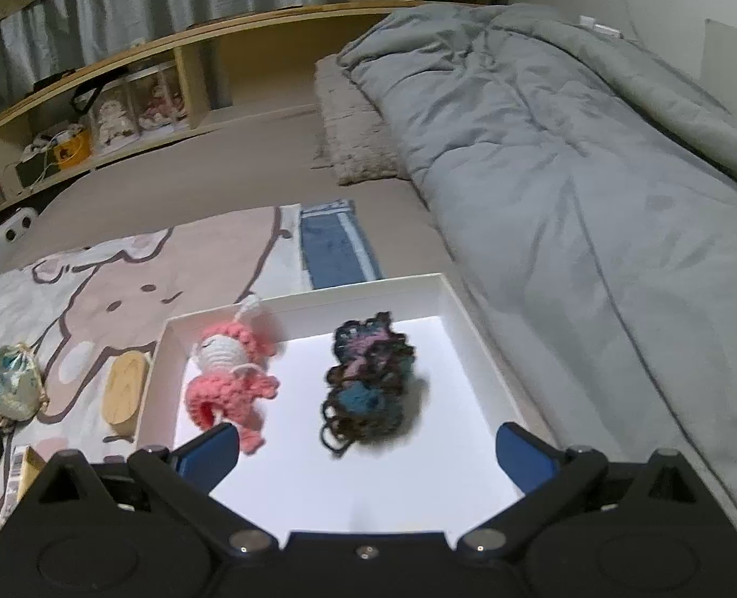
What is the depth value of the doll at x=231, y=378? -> about 288 millimeters
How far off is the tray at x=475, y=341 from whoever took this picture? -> about 313 millimeters
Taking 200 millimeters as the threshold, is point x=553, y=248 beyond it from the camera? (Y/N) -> Y
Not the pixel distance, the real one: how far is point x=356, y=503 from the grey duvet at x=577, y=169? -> about 401 millimeters
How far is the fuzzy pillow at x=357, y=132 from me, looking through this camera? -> about 693 millimeters
